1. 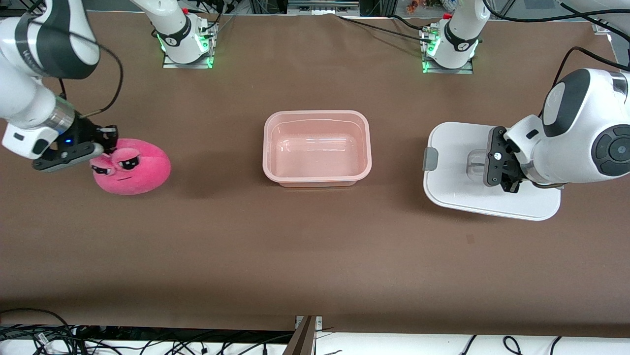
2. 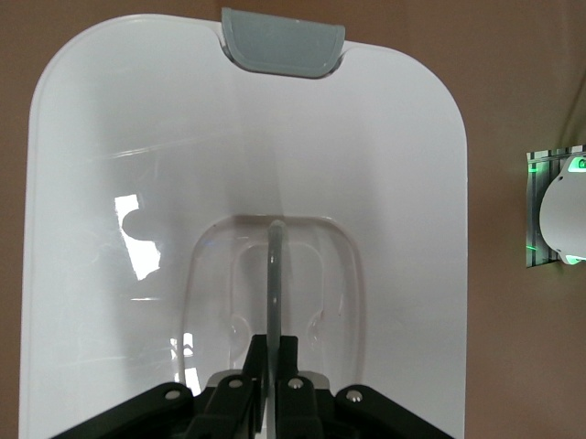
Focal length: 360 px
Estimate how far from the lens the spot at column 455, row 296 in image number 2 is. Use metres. 0.215
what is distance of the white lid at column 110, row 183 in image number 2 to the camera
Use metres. 0.184
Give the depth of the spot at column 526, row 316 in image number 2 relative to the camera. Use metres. 0.613
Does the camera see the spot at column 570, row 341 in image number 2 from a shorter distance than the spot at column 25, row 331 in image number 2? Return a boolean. False
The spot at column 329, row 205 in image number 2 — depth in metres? 0.208
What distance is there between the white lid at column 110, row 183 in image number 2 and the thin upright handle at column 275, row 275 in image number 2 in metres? 0.099
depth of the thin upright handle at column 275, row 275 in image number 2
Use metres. 0.172
